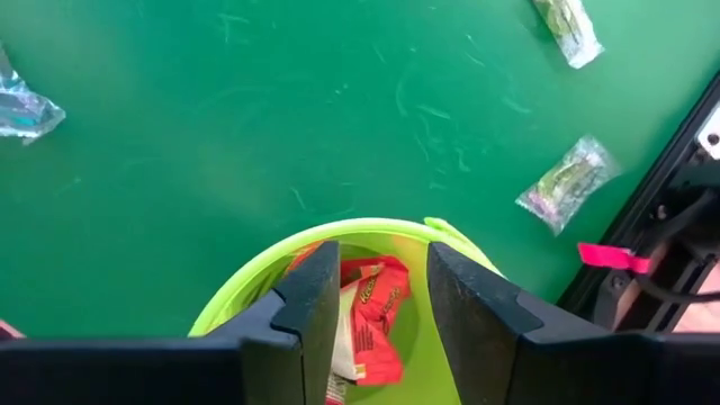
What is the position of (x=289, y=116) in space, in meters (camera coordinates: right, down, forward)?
(-0.047, -0.057, 0.249)

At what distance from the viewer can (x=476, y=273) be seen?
8.3cm

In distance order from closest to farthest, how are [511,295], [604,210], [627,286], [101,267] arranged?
[511,295] → [101,267] → [627,286] → [604,210]

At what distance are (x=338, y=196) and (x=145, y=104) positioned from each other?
0.138 meters

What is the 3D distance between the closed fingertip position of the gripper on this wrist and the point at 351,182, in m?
0.150

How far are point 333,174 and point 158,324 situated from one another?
150 millimetres

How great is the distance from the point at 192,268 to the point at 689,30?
42.1cm

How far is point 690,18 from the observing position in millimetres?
296

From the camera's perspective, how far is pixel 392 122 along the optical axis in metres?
0.260

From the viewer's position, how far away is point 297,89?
250 millimetres

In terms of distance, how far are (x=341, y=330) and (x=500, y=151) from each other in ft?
0.560

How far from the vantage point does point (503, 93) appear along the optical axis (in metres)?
0.272

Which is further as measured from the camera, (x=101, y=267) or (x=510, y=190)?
(x=510, y=190)

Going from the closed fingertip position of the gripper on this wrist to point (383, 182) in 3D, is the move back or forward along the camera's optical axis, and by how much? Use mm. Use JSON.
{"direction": "forward", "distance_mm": 149}

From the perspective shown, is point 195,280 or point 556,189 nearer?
point 195,280

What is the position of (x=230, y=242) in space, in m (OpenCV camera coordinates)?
(-0.086, 0.028, 0.242)

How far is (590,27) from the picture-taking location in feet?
0.903

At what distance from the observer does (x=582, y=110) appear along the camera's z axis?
0.281 meters

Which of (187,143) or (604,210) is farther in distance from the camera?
(604,210)

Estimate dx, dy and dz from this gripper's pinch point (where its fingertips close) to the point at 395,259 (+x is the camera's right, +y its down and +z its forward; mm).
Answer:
(11, 17, 113)

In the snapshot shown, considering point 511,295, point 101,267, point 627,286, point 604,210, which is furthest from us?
point 604,210

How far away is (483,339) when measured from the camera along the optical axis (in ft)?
0.236

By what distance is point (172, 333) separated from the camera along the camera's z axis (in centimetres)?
23.7

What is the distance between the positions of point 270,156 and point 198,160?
0.046m

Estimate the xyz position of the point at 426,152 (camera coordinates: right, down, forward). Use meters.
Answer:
(0.048, -0.035, 0.263)

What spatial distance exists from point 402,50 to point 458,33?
0.045m

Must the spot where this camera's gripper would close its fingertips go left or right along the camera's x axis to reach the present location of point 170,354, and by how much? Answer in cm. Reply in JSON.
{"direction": "left", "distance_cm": 2.8}
